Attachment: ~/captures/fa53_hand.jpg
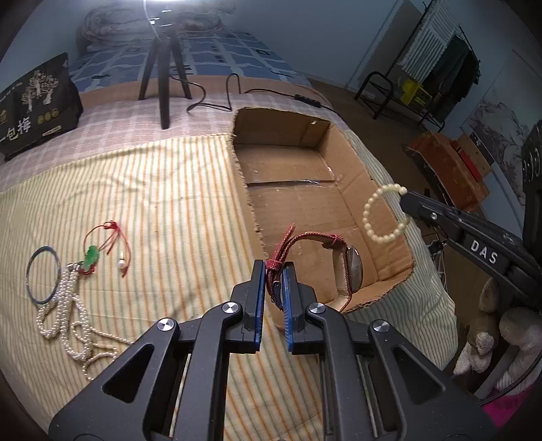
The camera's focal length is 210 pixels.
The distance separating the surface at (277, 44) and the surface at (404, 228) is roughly 1725 mm.
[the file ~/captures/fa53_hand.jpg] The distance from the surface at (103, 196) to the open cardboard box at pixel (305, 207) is 259 mm.
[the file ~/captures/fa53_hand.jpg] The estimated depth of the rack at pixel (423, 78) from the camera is 1283 mm.
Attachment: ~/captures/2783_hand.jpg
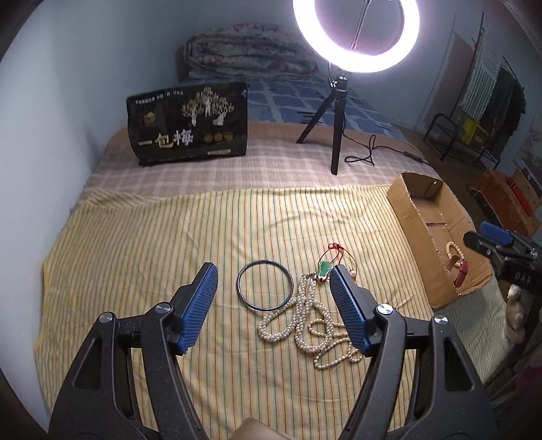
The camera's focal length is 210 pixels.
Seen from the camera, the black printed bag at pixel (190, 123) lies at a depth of 343 mm.
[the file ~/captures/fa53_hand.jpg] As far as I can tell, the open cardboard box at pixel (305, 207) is 268 mm from the camera.
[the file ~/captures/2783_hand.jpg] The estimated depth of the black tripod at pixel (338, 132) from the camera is 388 mm.
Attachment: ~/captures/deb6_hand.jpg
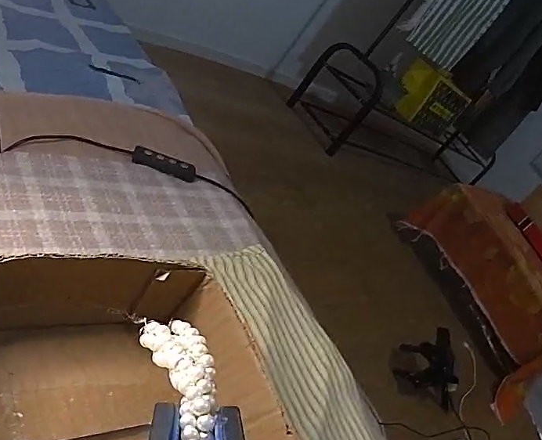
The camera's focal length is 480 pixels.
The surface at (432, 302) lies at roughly 1527 mm from the camera.
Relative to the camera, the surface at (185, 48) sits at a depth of 1840 mm.
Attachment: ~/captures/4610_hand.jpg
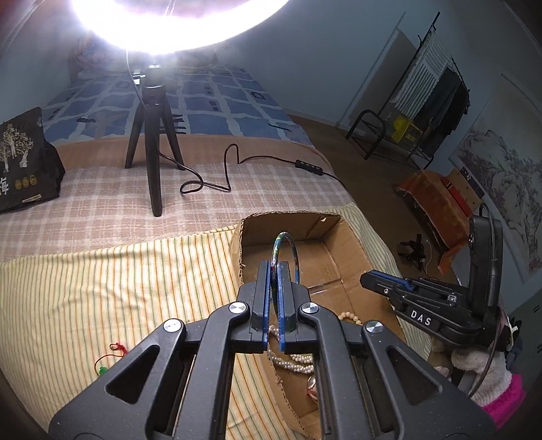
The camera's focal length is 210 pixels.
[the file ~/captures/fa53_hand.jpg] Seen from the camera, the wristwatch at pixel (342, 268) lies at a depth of 118 mm.
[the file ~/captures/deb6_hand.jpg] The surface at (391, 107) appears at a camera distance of 2046 mm.
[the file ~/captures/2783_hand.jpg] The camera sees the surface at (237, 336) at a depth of 202 mm.
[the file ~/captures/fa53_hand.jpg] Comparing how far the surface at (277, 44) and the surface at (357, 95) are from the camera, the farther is the surface at (357, 95).
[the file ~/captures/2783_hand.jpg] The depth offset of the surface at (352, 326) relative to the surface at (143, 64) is -397 mm.
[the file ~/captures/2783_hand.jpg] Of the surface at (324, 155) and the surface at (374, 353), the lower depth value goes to the surface at (374, 353).
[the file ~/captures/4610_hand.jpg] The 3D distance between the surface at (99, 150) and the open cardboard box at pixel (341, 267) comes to 490 mm.
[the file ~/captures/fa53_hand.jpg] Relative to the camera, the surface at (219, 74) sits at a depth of 469 mm.
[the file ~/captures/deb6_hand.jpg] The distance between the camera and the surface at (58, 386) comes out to 252 mm.
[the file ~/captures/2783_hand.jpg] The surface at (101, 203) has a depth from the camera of 277 mm.
